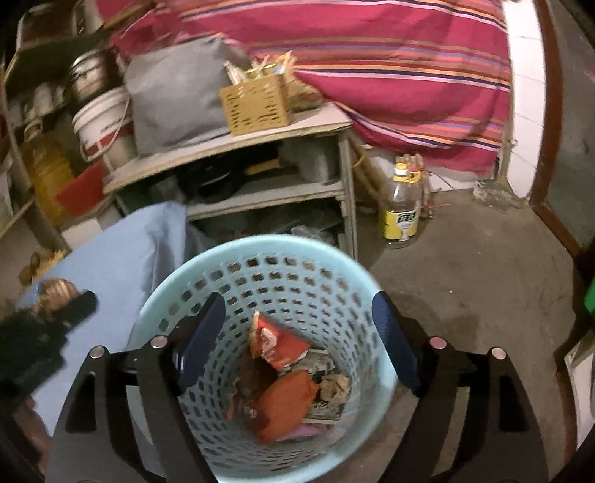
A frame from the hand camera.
**Question:** Say which is more distant from the camera: the surface at x=164, y=107 or the bare concrete floor seen at x=486, y=279.
1: the surface at x=164, y=107
2: the bare concrete floor seen at x=486, y=279
**Answer:** 2

**Question:** When you look at this picture and think about how far things are from the camera, which would you say is nearer, the plastic bottle seen at x=401, y=210 or the red snack wrapper seen at x=277, y=343?
1: the red snack wrapper
2: the plastic bottle
**Answer:** 1

**Question:** Depth to the surface at x=378, y=97, please.
1: 2.27 m
2: 1.31 m
3: 0.75 m
4: 0.43 m
**Answer:** 3

**Question:** Guess how far the surface at x=309, y=357 is from the lens.
1: 0.54 m
2: 0.18 m
3: 0.31 m
**Answer:** 3

